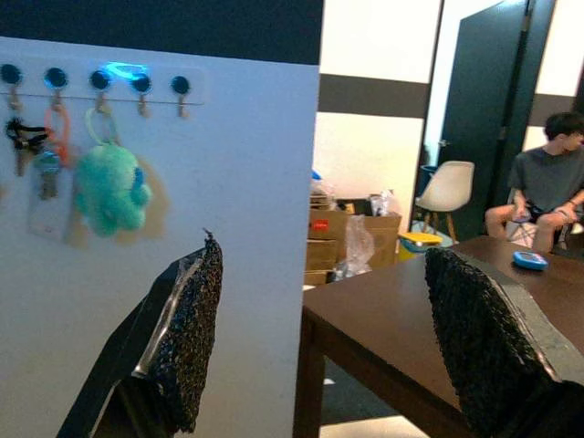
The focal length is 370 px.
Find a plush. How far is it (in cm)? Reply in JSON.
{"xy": [112, 198], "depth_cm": 37.2}
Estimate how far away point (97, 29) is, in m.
0.362
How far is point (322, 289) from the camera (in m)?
0.716
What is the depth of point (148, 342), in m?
0.070
